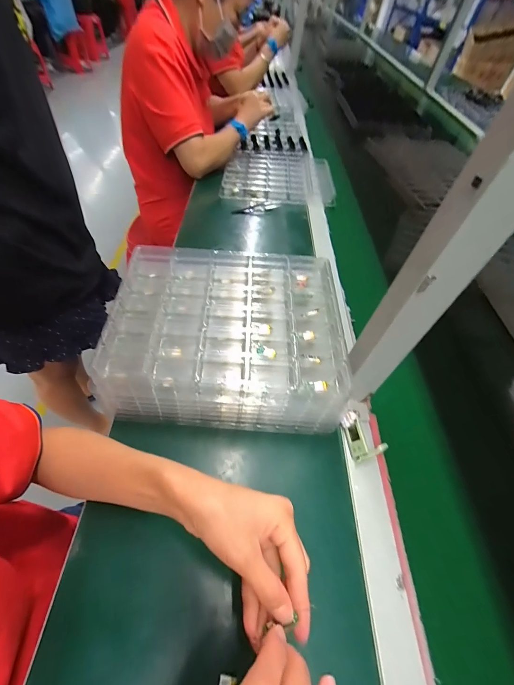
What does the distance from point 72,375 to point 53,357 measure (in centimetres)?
15.8

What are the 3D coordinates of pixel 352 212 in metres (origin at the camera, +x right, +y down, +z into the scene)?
(0.352, -0.486, 1.259)

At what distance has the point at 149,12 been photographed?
702mm

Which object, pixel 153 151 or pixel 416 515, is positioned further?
pixel 153 151

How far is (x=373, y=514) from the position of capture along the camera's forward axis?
13.83 inches

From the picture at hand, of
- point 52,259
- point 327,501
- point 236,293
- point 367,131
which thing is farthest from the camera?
point 367,131

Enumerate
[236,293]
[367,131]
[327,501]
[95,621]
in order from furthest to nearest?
[367,131], [236,293], [327,501], [95,621]

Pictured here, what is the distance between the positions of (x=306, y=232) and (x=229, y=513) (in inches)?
27.44

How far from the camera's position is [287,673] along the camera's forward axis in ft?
0.541

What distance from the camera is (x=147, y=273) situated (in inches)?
17.91

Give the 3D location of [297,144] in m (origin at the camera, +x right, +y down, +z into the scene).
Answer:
(0.114, -0.588, 0.993)

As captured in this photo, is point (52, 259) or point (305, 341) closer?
point (305, 341)

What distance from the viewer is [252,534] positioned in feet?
0.695

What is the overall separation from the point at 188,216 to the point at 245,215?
256 millimetres

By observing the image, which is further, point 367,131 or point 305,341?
point 367,131

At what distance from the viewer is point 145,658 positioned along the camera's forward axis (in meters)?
0.252

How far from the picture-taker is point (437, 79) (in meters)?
1.615

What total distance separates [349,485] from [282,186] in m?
0.742

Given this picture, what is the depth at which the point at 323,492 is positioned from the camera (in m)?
0.378

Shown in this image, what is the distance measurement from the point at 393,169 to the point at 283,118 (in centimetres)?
44.8

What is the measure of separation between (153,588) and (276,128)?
1.245 meters

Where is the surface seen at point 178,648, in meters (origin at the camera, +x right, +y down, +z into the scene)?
(-0.075, 0.293, 0.260)

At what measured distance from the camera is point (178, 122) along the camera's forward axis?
74.9 centimetres
